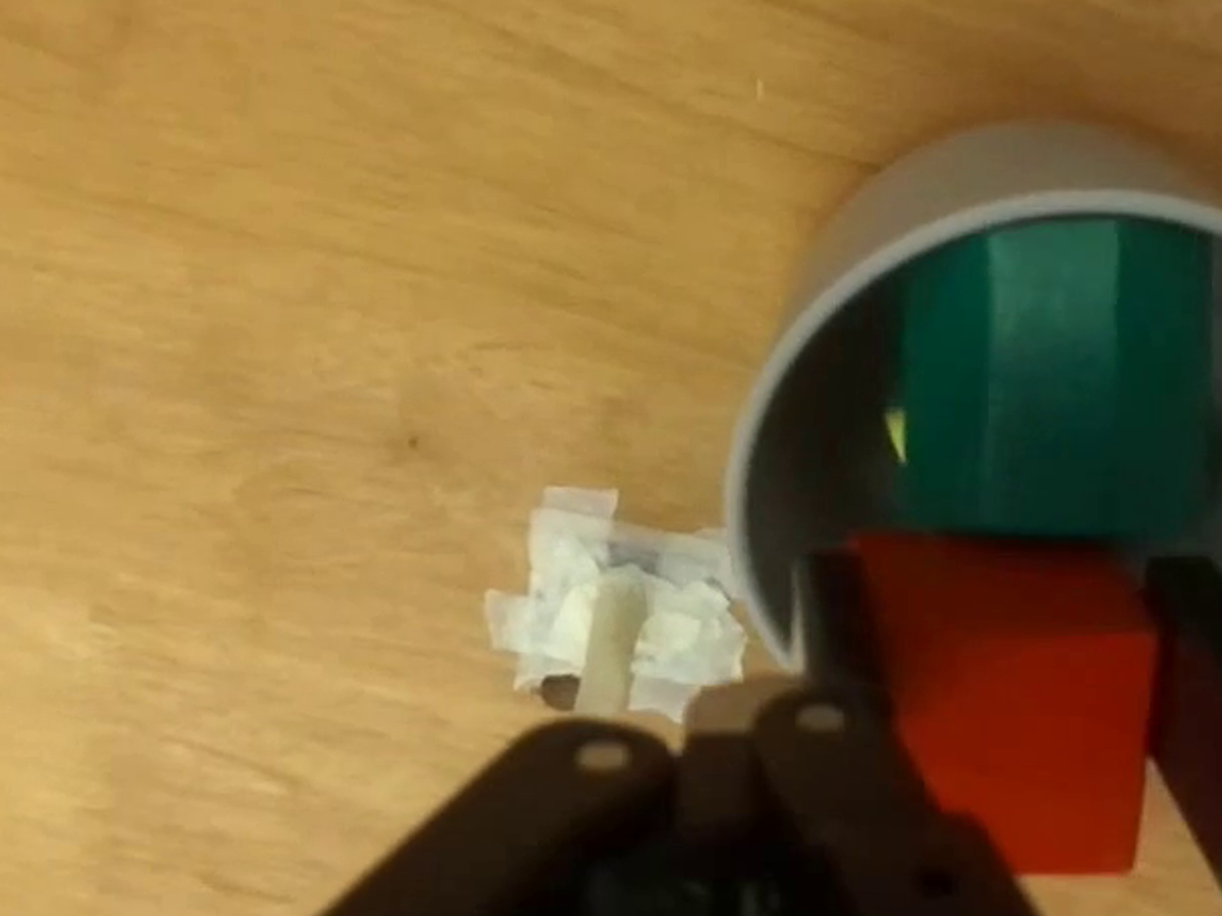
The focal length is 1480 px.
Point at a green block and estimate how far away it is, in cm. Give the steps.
Pixel: (1057, 311)
Edge pixels: (1051, 537), (1061, 221)
Span in the image = √((1061 − 1051)² + (537 − 221)²) = 316 px
Actual span ≈ 3.6 cm
Depth = focal length × actual span ÷ span in the image = 1480 × 3.6 ÷ 316 = 16.9 cm
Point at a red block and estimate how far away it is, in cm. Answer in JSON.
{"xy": [1013, 629], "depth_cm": 15.6}
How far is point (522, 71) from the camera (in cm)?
22.5
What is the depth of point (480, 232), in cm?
23.7
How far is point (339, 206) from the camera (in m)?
0.237
